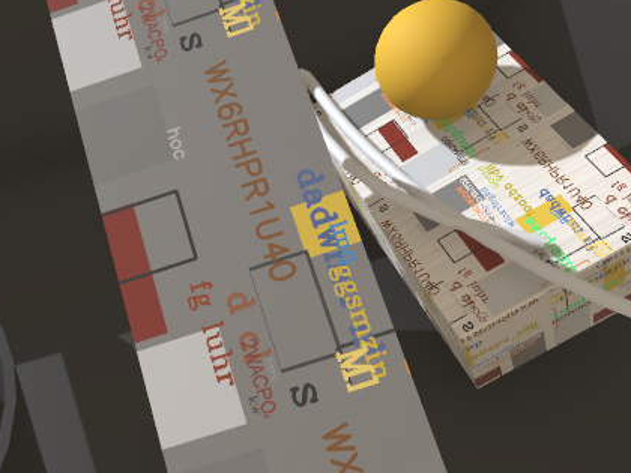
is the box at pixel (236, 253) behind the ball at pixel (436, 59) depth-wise no
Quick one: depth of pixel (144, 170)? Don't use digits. two hundred twenty-six millimetres
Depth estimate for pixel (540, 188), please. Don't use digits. three hundred ninety-eight millimetres
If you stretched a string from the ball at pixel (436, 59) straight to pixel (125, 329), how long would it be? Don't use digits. one hundred ninety-seven millimetres
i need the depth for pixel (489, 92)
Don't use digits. four hundred thirty-five millimetres
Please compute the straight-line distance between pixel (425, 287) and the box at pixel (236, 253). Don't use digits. one hundred eighty-four millimetres
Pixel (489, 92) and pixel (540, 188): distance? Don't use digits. sixty-three millimetres
